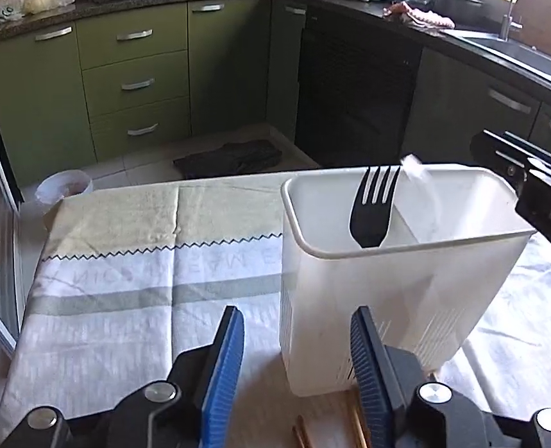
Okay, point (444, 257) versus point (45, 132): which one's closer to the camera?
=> Point (444, 257)
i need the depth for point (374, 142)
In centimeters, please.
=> 134.6 centimeters
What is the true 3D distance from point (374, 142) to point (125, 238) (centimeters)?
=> 111.6 centimeters
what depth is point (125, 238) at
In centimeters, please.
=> 40.0 centimeters
